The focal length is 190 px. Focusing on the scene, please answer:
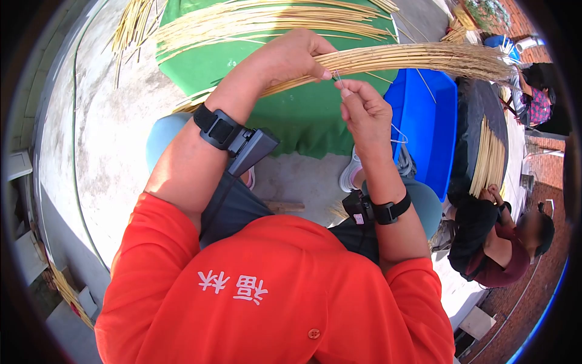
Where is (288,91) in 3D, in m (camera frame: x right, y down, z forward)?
(-0.010, -0.233, 0.455)

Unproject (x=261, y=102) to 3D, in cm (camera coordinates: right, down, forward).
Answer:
(-8.0, -20.1, 45.4)

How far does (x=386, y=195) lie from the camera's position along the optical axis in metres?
0.24

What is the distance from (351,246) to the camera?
365 millimetres

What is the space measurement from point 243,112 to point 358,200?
20.9cm

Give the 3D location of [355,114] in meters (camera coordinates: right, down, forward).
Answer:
(0.078, -0.081, 0.212)

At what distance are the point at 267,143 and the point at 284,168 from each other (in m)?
0.50

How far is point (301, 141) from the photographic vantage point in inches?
25.02

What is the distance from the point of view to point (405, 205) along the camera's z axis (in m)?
0.24

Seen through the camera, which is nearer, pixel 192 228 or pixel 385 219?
pixel 192 228

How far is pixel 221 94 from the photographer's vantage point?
0.553 ft

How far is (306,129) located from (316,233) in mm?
329

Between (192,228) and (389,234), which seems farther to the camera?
(389,234)

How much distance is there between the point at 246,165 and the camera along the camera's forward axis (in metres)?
0.22

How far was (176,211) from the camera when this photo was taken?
192 millimetres

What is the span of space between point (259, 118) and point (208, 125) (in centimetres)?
31.6

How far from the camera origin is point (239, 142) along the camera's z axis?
0.21 meters

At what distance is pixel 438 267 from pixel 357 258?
4.663 ft

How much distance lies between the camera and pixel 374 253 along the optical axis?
1.071ft

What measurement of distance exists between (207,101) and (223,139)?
47 mm
